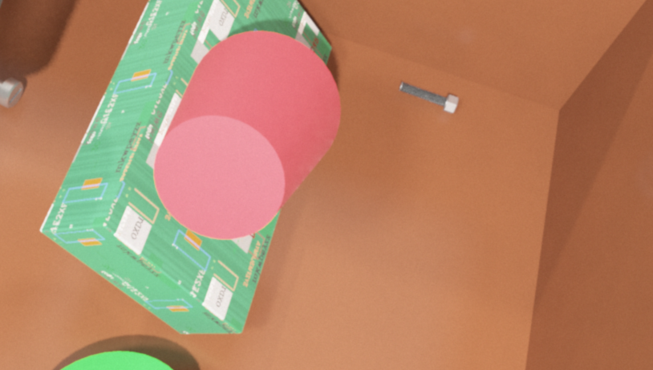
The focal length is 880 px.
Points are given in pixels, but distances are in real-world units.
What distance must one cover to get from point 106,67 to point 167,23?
0.095 meters

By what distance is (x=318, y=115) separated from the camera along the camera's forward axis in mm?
343

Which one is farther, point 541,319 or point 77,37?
point 77,37

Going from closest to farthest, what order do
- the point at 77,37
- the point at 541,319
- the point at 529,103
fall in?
1. the point at 541,319
2. the point at 77,37
3. the point at 529,103

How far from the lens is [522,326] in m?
0.460

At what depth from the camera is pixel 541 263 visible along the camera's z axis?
47.5 centimetres

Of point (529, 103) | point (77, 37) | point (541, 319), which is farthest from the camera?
point (529, 103)

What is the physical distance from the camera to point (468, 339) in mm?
450

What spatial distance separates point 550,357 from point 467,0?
0.194 meters

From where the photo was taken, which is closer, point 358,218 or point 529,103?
point 358,218

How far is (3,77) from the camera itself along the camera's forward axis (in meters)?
0.468

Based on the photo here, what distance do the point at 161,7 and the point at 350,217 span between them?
14.6 cm

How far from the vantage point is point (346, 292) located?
1.472 ft

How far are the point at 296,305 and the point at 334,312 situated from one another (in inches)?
0.78

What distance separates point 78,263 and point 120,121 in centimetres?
9.0

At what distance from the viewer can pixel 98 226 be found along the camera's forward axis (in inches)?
13.37

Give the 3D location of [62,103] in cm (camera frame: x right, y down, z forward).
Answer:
(-14.1, -4.3, 46.7)

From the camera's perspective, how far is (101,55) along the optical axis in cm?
48.7

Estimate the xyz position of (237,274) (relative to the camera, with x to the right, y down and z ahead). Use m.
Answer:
(-0.041, 0.041, 0.402)

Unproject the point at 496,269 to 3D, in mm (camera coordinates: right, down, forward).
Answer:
(92, 45, 473)

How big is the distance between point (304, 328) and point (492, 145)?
16.3cm

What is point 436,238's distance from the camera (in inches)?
18.67
